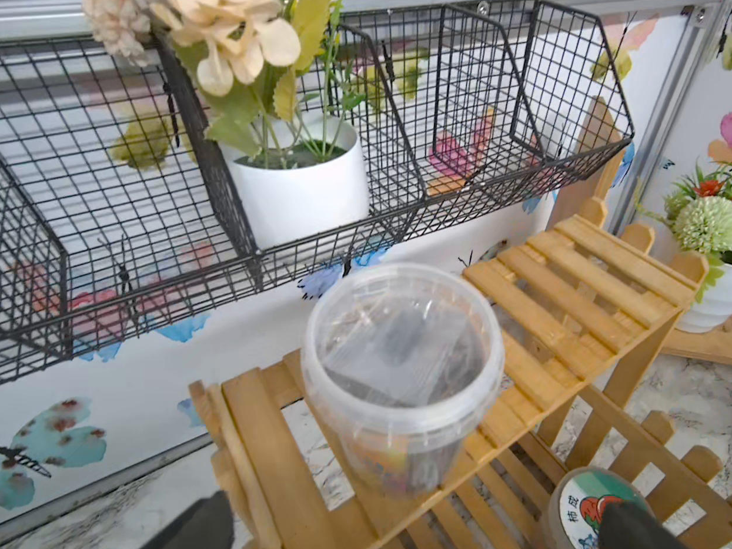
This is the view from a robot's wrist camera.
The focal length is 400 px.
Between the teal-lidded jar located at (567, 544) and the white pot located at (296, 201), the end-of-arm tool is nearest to the white pot.
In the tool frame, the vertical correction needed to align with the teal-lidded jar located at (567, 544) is 216 mm down.
